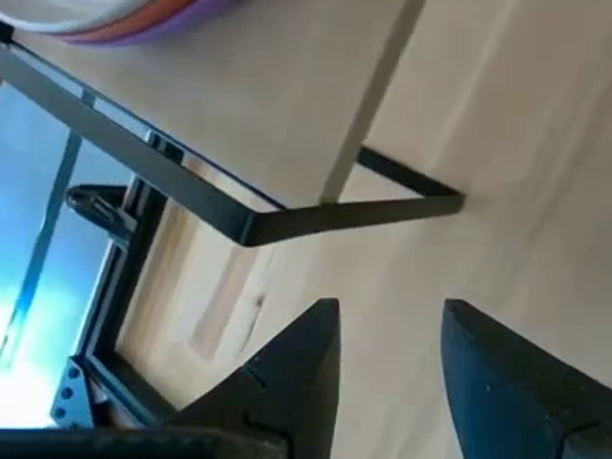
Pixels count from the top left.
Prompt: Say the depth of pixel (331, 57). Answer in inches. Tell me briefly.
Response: Close to 6.7 inches.

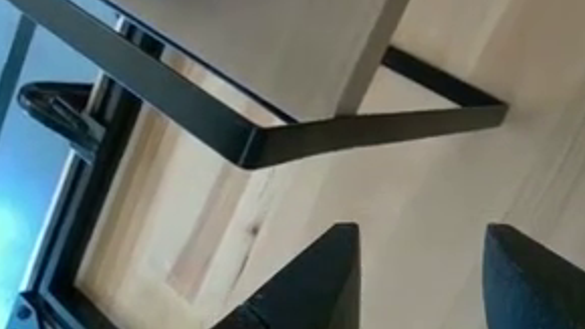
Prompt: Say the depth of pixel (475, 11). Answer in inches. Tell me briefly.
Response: Close to 11.7 inches.

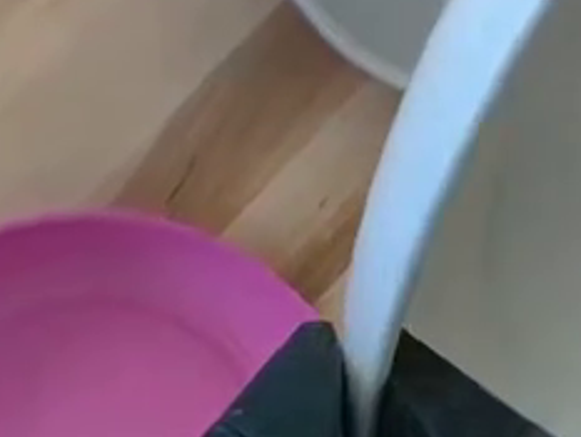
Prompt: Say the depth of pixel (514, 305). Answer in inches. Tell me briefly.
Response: Close to 4.6 inches.

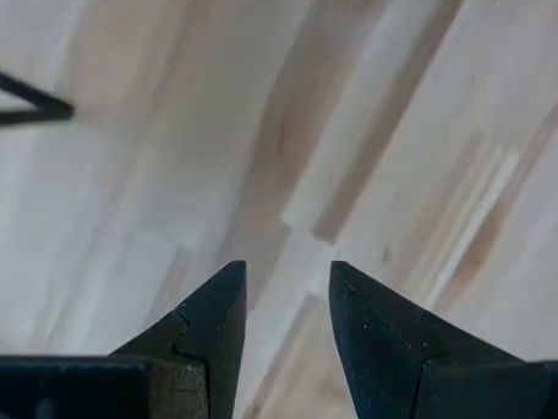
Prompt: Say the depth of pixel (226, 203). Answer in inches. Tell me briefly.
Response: Close to 11.0 inches.

